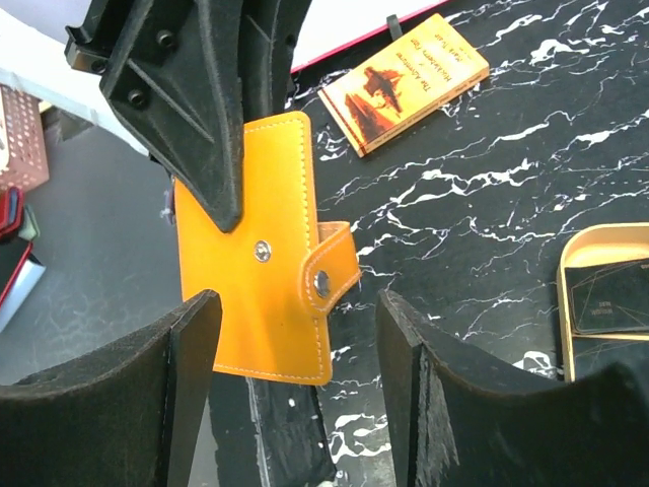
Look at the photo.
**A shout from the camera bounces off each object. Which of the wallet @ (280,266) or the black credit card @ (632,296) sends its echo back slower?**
the black credit card

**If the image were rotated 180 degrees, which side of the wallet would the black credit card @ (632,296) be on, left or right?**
left

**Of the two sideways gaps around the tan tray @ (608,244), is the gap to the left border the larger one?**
yes

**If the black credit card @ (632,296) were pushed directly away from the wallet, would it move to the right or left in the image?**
right

